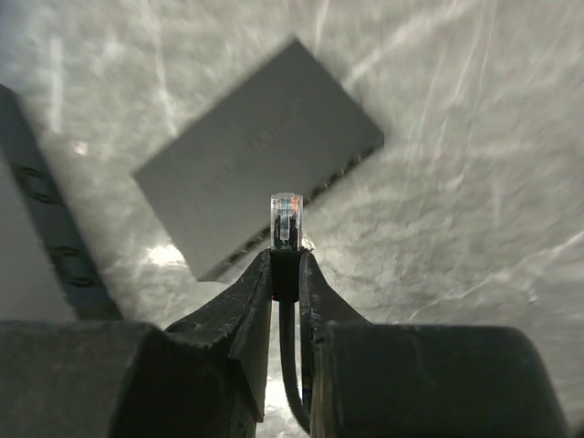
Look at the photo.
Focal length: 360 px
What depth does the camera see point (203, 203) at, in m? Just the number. 0.250
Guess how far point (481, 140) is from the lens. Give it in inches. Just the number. 9.4
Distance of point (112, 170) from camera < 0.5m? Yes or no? yes
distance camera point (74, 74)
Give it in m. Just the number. 0.331
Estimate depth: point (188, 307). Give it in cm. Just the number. 26.8
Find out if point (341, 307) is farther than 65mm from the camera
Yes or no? yes
